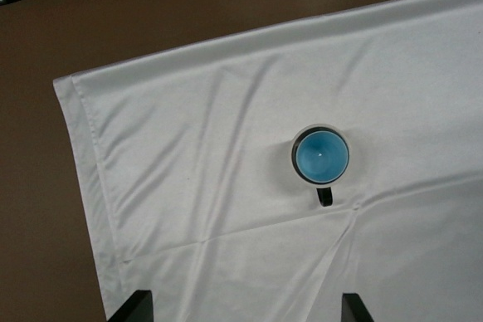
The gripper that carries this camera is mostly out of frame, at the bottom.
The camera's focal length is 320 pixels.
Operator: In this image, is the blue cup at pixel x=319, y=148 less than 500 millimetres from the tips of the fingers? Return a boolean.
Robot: true
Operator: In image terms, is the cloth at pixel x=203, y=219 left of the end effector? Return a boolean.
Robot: true
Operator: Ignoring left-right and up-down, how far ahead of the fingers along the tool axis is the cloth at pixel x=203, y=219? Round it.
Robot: 41 centimetres
